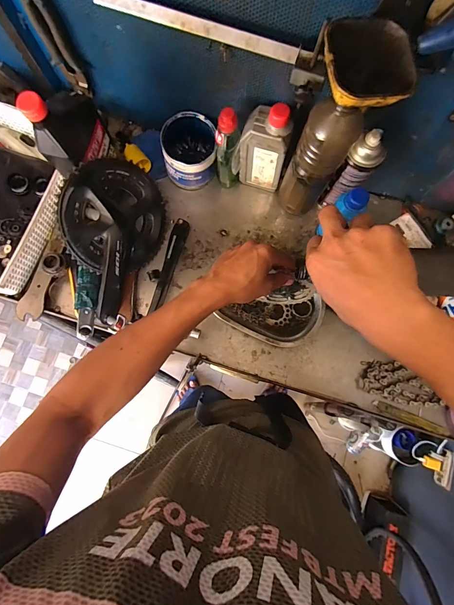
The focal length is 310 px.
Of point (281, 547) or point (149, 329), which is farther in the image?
point (149, 329)

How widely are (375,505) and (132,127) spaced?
1.554 meters

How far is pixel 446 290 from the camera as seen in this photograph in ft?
1.194

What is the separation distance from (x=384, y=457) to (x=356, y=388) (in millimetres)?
976

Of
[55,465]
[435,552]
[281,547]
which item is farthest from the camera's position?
[435,552]

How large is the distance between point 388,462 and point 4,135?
1.647 meters

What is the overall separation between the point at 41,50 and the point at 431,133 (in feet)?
2.171

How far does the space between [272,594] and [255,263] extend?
0.320 m

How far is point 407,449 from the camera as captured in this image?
1.110 meters

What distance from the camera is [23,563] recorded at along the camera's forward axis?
0.209 m

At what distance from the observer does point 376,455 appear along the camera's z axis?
1308mm

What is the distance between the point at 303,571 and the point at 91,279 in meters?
0.511

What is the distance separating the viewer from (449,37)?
0.306 m

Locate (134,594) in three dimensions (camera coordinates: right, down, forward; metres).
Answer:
(-0.056, 0.176, 0.189)

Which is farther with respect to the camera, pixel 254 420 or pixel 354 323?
pixel 254 420

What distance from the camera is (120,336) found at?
38.9 centimetres

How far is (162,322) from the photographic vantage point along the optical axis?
0.390 metres

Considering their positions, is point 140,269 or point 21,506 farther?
point 140,269

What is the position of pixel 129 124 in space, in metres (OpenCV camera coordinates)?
(-0.207, -0.377, 0.658)

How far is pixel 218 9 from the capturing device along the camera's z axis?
0.397 metres

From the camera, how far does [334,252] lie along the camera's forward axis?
0.963 feet

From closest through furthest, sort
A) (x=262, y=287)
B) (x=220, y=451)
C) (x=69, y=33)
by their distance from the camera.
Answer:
1. (x=220, y=451)
2. (x=262, y=287)
3. (x=69, y=33)

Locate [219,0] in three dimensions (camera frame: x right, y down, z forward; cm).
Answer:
(-0.9, -37.6, 38.7)
